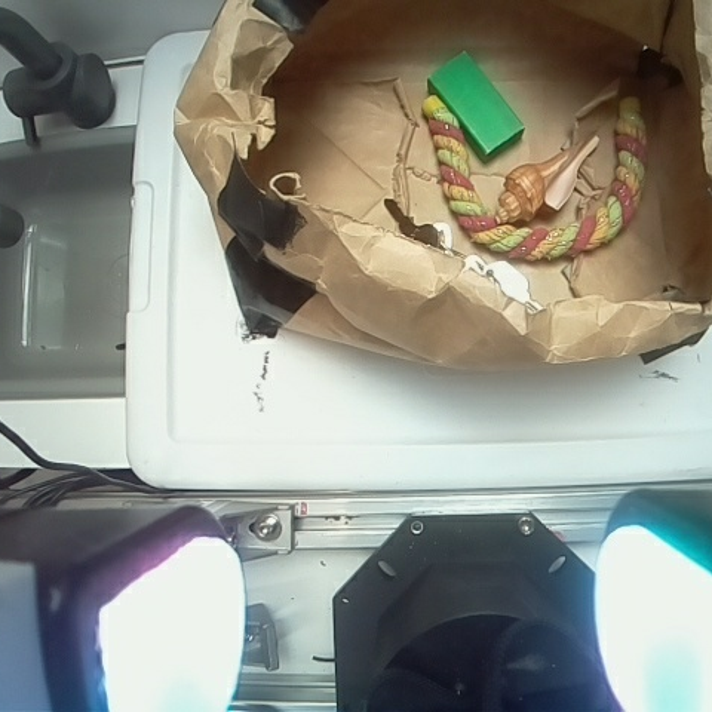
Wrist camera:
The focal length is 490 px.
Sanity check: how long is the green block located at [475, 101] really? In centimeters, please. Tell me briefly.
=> Best guess, 6.6 cm.
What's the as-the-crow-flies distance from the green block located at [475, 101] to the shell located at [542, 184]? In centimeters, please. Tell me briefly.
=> Close to 6.7 cm.
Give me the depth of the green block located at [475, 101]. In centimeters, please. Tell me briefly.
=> Estimated at 29.2 cm.
